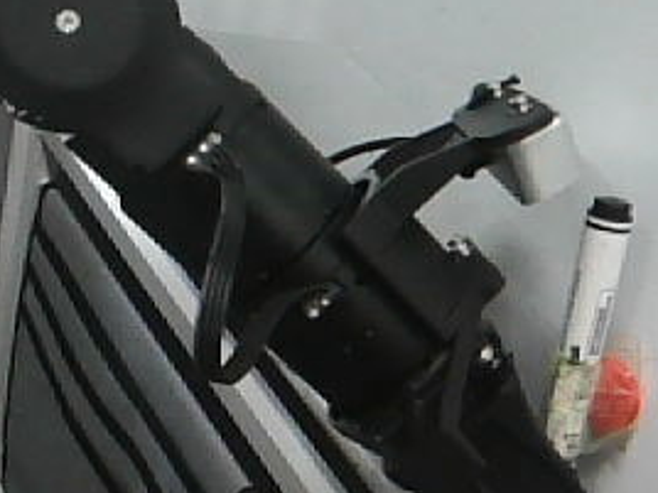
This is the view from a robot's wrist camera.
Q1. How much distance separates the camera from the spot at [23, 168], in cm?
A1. Approx. 97.6cm.

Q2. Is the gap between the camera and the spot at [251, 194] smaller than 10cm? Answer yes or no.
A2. No.

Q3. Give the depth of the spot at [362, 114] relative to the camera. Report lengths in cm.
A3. Approx. 55.3cm.

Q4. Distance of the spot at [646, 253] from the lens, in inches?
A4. Approx. 15.5in.

